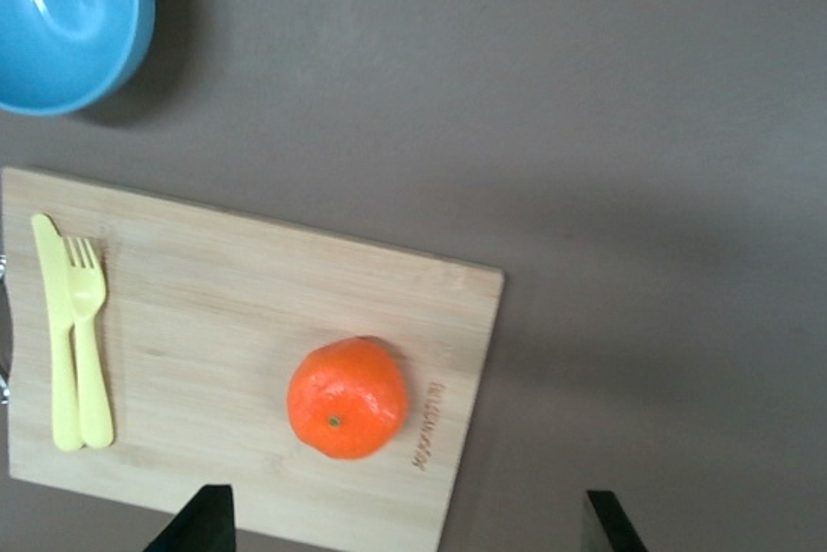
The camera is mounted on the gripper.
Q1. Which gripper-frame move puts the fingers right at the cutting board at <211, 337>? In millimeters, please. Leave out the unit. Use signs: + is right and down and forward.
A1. (-149, -15, +238)

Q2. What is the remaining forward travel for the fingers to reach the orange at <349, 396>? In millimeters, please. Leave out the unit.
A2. 186

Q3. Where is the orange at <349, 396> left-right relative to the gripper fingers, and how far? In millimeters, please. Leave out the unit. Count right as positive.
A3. -48

